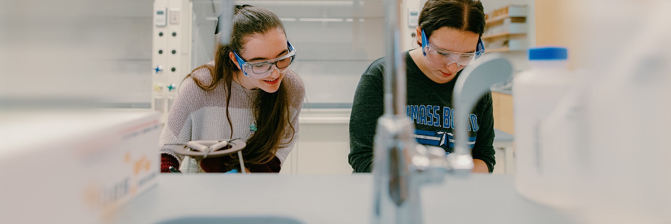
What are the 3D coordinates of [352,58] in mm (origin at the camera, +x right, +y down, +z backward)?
(146, -447, -3121)

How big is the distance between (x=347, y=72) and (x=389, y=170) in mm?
2783

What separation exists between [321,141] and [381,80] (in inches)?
68.3

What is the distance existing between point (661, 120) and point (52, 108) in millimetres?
636

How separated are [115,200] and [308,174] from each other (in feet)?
1.25

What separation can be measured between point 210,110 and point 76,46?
110 cm

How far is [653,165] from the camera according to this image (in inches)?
15.7

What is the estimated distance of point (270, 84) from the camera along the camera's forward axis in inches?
54.7

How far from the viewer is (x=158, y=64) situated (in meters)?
2.65

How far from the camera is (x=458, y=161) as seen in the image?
43 cm

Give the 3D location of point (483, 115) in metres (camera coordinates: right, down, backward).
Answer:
(0.51, 0.01, -1.27)

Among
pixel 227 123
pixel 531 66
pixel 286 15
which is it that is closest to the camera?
pixel 531 66

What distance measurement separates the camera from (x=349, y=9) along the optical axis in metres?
3.08

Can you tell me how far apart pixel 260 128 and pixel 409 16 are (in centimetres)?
153

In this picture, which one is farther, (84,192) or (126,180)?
(126,180)

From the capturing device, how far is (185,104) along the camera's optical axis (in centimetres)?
146

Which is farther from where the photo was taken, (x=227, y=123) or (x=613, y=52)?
(x=227, y=123)

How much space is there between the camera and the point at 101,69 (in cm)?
44

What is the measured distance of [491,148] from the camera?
1.29 m

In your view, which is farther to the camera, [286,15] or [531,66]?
[286,15]

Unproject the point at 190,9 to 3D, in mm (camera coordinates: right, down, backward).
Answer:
(-1071, -756, -2742)

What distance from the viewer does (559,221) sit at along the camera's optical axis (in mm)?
520

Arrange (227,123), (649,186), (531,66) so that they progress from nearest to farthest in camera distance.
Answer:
1. (649,186)
2. (531,66)
3. (227,123)
